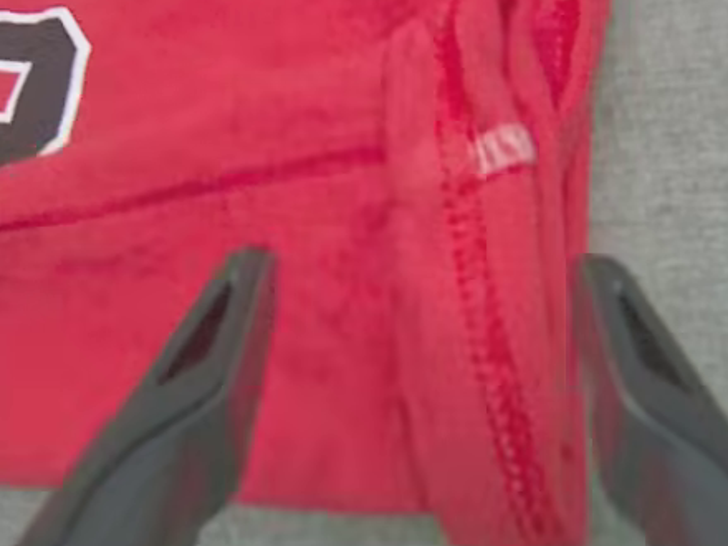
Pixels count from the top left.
Could you check which is nearer to the camera, the surface at (325, 434) or the surface at (90, 50)? surface at (325, 434)
Could you check which is nearer to the camera, the surface at (338, 75) or the surface at (28, 201)? surface at (338, 75)
Could you check which is nearer to the camera, the surface at (520, 35) or the surface at (179, 387)? surface at (179, 387)
I'm checking: the surface at (128, 263) further than 400 millimetres from the camera? No
I need the actual distance from the surface at (520, 35) to the surface at (338, 75), not the on-screen one. Give it in millimetres. Just the number. 34
Measure how far the surface at (325, 434) and the surface at (128, 263) are from each other. Give it in millimetres. Just the number. 53
